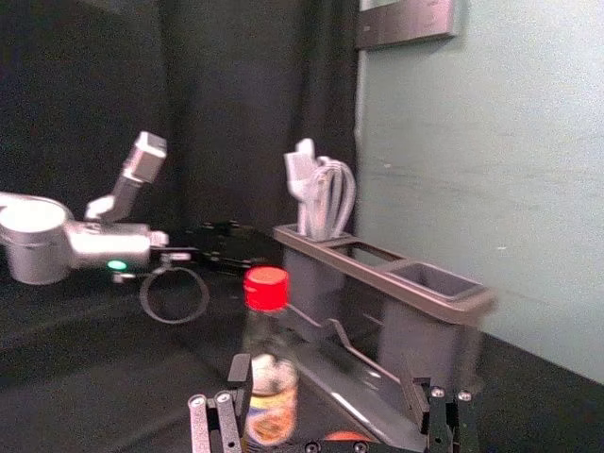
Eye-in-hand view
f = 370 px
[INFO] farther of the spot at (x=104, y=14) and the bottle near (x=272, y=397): the spot at (x=104, y=14)
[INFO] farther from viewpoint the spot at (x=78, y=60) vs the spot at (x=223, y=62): the spot at (x=223, y=62)
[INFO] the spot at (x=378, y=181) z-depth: 100.8 cm
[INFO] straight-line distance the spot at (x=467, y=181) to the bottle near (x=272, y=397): 71.0 cm
